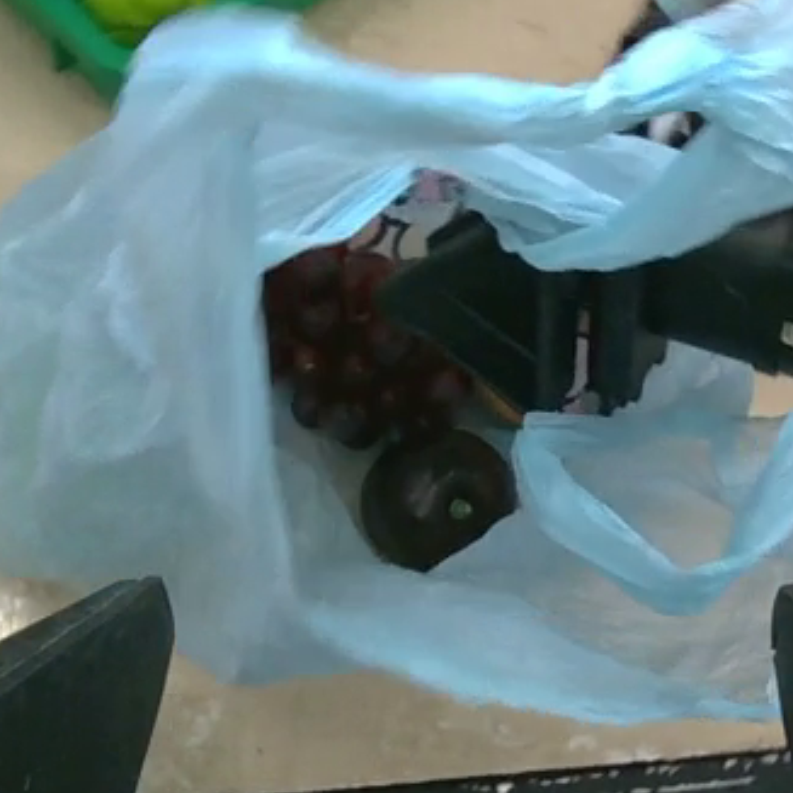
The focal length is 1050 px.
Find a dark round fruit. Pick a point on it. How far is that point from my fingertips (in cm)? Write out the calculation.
Where the fingertips would meet: at (466, 602), depth ≈ 14.8 cm
Dark round fruit: at (440, 481), depth ≈ 42.3 cm
Ahead = object depth − fingertip depth = 42.3 − 14.8 = 27.5 cm
Right of the fingertips ≈ -2.6 cm
Down from the fingertips ≈ -0.4 cm
Straight-line distance = √(ahead² + right² + down²) = √(27.5² + (-2.6)² + (-0.4)²) = 27.6 cm
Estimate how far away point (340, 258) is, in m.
0.431
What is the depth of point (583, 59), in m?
0.576
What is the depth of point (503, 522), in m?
0.414
